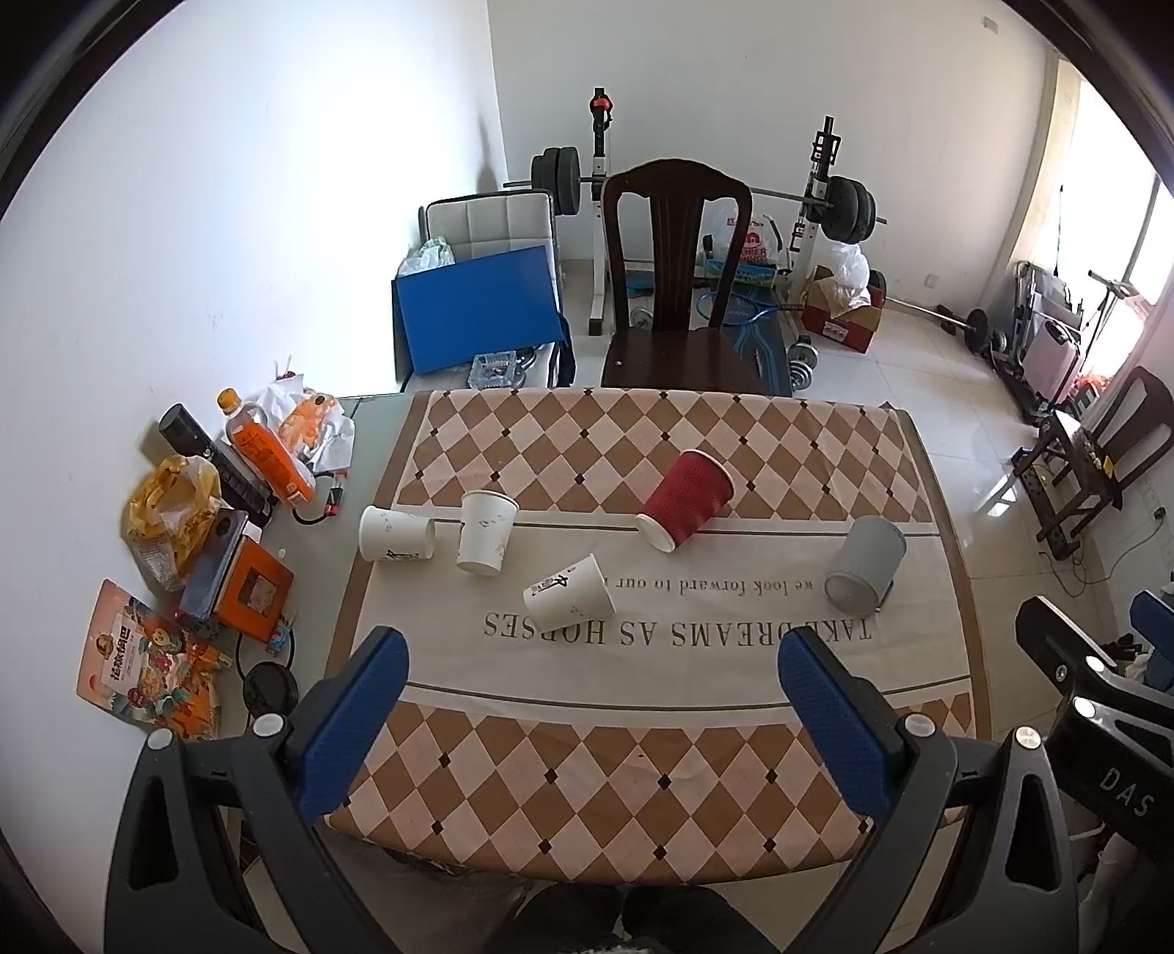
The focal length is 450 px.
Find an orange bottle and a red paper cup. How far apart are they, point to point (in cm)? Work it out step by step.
Orange bottle: pixel (258, 445), depth ≈ 49.7 cm
Red paper cup: pixel (695, 488), depth ≈ 52.7 cm
Offset across the image ≈ 58.5 cm
Depth offset = 52.7 − 49.7 = 3.0 cm
Total distance = √(offset across the image² + depth offset²) = √(58.5² + 3.0²) = 58.6 cm
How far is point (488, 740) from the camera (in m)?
0.438
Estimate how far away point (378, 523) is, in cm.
52.2
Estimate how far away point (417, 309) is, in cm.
110.4
